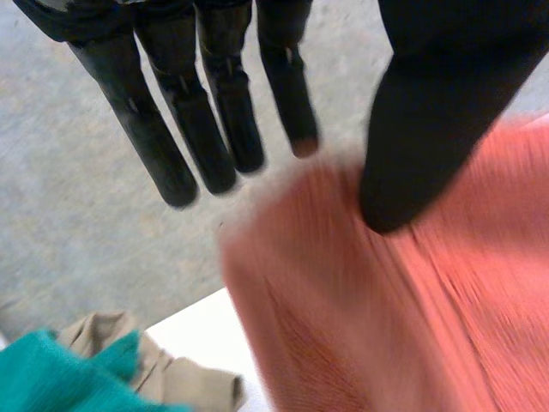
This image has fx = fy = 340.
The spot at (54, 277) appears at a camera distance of 511 mm.
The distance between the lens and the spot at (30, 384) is 270 mm.
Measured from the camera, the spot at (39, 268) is 504 mm away.
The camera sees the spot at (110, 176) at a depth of 514 mm.
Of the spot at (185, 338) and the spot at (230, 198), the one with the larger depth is the spot at (230, 198).
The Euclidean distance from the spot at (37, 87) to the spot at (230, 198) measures 320 mm.
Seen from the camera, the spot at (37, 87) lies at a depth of 477 mm.
